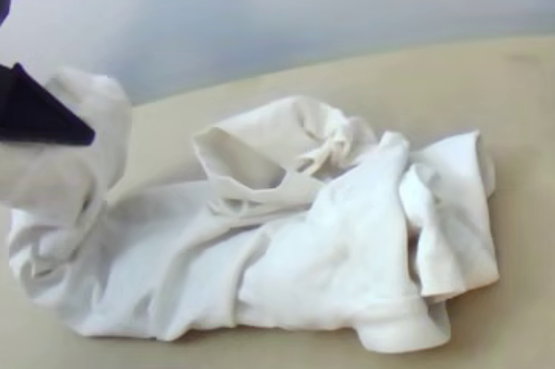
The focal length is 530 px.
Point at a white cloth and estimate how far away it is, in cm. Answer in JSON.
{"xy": [324, 235], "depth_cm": 30.7}
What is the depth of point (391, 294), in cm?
27.9
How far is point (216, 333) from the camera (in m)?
0.38
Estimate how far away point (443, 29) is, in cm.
61.3
